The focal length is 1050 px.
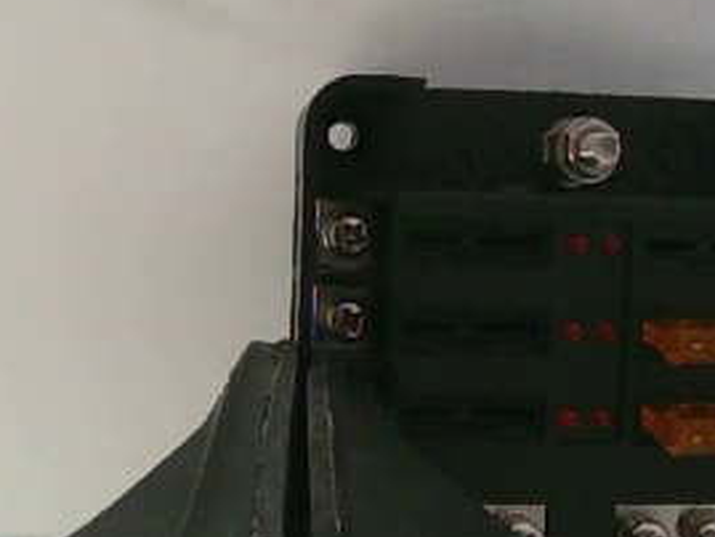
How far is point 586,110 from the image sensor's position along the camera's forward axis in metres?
0.139

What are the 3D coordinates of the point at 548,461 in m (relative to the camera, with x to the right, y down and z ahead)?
(0.025, 0.025, 0.138)

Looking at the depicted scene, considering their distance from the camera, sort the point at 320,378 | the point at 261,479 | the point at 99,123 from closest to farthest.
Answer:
the point at 261,479 < the point at 320,378 < the point at 99,123

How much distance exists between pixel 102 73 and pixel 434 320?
0.255 feet

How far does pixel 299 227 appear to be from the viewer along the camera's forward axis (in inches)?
5.44

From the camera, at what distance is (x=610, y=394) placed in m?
0.138

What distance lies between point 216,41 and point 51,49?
2.8 cm

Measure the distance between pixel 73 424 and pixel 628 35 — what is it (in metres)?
0.120

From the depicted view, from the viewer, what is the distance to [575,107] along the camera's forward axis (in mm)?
139

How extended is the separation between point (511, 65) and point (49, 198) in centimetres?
8.3

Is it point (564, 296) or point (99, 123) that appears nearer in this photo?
point (564, 296)

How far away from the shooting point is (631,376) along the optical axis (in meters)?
0.138

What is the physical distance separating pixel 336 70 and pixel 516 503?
0.266ft

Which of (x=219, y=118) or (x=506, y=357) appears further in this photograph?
(x=219, y=118)

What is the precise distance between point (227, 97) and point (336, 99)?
0.049m

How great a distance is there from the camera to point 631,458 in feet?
0.457

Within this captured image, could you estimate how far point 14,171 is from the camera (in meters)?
0.177

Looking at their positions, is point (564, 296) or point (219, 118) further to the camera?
point (219, 118)

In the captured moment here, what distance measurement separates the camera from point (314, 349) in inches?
5.40

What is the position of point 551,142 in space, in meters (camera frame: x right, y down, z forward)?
(0.025, -0.017, 0.138)

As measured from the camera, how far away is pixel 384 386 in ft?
0.446

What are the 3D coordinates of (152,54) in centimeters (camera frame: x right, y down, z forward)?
(-3.5, -3.6, 17.6)

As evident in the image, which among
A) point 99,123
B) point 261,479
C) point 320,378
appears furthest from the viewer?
point 99,123
